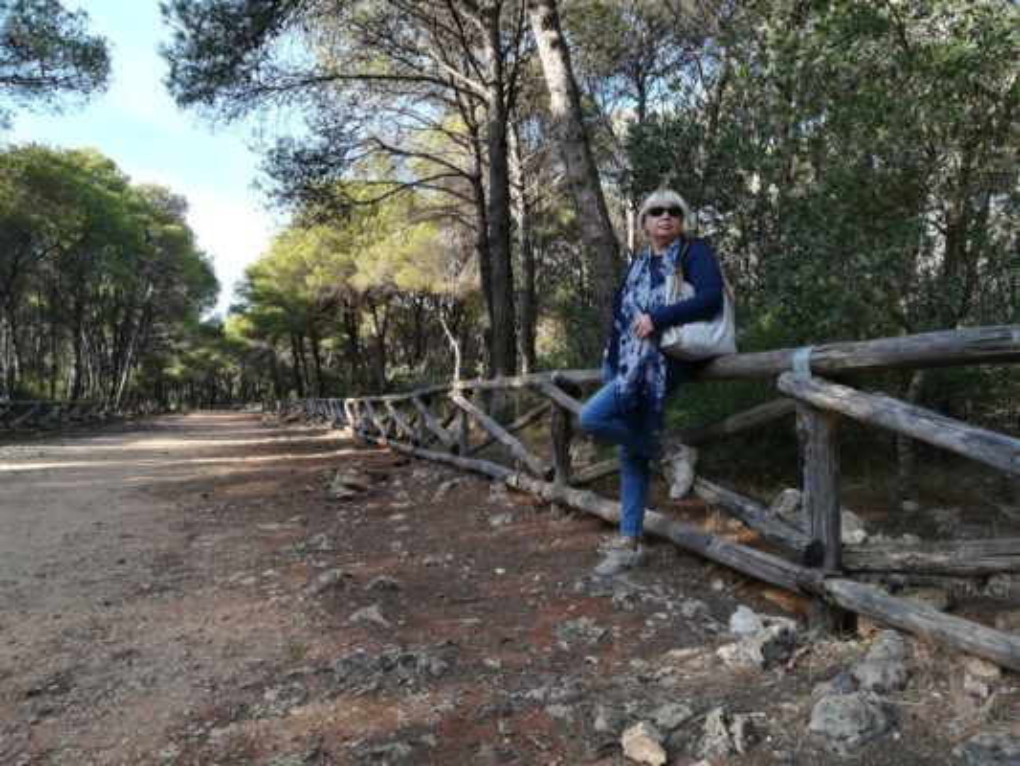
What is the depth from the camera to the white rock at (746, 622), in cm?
310.0
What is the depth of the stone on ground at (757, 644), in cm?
281.8
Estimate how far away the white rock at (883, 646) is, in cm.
260.7
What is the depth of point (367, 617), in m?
3.555
